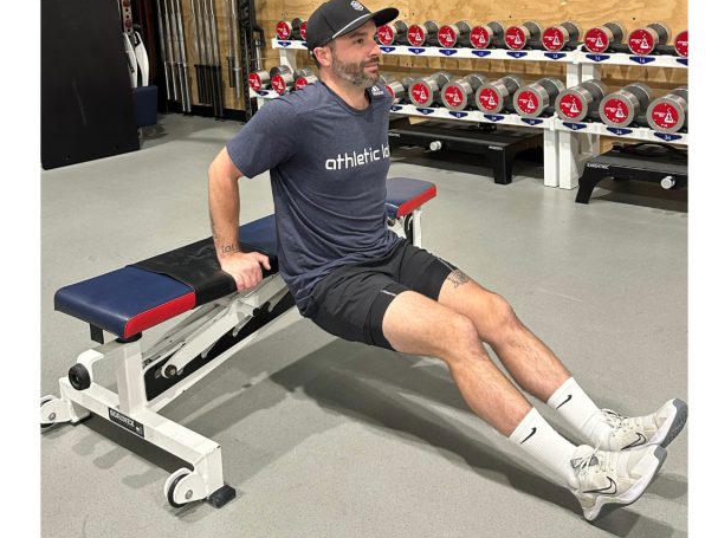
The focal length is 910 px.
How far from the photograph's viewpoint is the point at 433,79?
537 centimetres

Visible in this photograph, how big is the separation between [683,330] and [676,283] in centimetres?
48

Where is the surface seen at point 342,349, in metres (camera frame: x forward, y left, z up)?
(3.11, 0.06, -0.27)

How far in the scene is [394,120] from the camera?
602cm

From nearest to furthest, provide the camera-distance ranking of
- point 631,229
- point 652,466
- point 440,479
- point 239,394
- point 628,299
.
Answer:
point 652,466 < point 440,479 < point 239,394 < point 628,299 < point 631,229

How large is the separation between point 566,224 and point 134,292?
2.55 m

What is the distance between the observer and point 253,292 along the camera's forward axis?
2.64 metres

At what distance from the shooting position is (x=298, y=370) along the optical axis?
2.97 m

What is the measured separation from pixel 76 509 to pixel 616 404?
59.7 inches

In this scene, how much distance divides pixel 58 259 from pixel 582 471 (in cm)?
288

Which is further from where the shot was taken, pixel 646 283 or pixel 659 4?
pixel 659 4

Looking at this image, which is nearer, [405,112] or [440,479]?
[440,479]

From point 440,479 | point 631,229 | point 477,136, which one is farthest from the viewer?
point 477,136

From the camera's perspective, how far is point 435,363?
2.97 metres

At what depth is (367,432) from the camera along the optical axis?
8.47 ft

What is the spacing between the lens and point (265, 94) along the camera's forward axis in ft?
20.8

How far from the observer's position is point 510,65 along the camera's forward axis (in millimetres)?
5389

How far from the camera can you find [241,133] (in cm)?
243

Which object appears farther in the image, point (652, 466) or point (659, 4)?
point (659, 4)

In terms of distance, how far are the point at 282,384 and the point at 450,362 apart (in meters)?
0.86

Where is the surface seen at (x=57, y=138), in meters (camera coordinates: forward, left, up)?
(6.01, 1.99, 0.86)

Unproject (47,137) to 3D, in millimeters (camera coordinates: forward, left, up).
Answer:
(5957, 2036, 859)

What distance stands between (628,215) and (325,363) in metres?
2.08
